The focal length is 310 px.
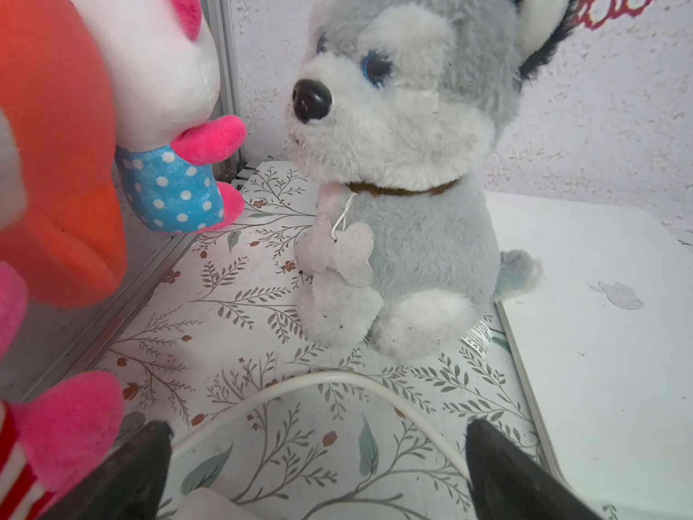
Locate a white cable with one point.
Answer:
[337,377]

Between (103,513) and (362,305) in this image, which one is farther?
(362,305)

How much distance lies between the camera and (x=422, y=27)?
120 mm

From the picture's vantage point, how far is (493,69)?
0.127m

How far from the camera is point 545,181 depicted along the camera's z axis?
40.9 centimetres

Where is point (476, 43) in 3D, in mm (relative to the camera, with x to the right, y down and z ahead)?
(49, -77, 122)

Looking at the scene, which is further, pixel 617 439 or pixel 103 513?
pixel 617 439

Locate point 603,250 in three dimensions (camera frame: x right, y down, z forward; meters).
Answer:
(0.242, -0.008, 0.310)

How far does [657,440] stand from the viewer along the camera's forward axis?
193mm

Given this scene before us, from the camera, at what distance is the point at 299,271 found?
0.286 m

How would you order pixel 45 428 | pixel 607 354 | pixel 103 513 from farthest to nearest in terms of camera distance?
1. pixel 607 354
2. pixel 45 428
3. pixel 103 513

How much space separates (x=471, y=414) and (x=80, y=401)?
210 millimetres

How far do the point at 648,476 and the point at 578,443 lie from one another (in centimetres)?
3.3

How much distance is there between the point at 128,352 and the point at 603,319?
0.358m

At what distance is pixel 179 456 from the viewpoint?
0.170 meters

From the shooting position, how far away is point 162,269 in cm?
27.3

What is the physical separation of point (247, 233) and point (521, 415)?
0.896 ft

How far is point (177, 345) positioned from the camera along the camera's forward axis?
0.732 ft

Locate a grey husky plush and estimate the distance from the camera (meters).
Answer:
(408, 176), 0.153 meters
